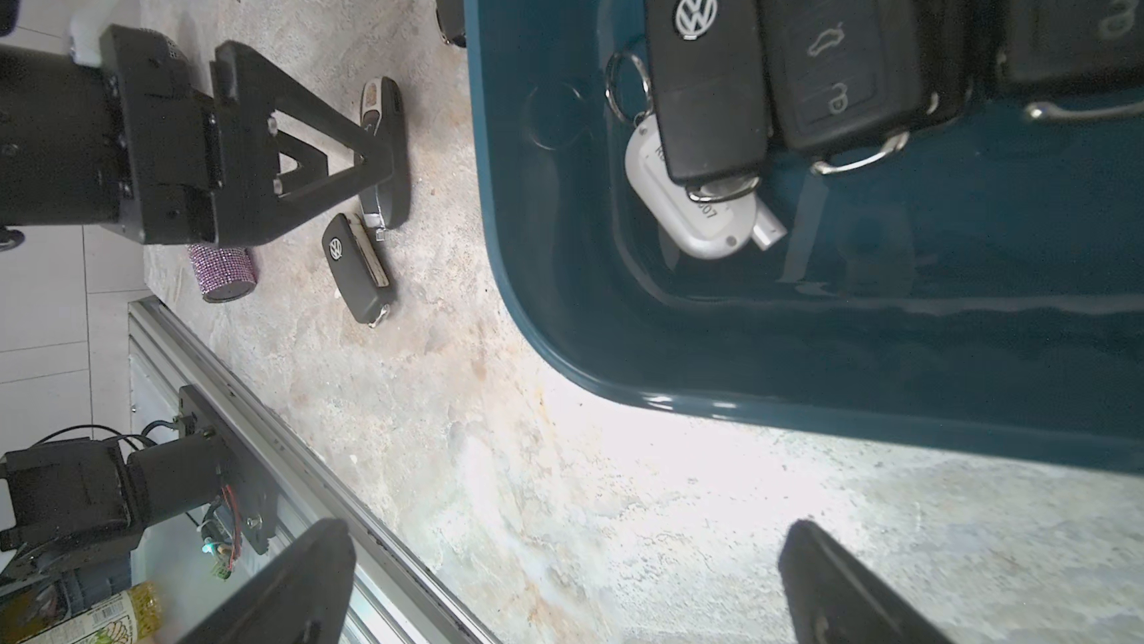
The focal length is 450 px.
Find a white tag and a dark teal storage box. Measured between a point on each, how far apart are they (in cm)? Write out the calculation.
White tag: pixel (674, 206), depth ~ 15.9 cm
Dark teal storage box: pixel (496, 206), depth ~ 14.2 cm
Offset across the image ~ 6.1 cm
Depth offset = 15.9 - 14.2 = 1.7 cm
Distance = sqrt(offset across the image**2 + depth offset**2) = sqrt(6.1**2 + 1.7**2) = 6.3 cm
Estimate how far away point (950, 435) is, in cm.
8.4
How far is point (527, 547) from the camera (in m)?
0.234
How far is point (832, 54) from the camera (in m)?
0.115
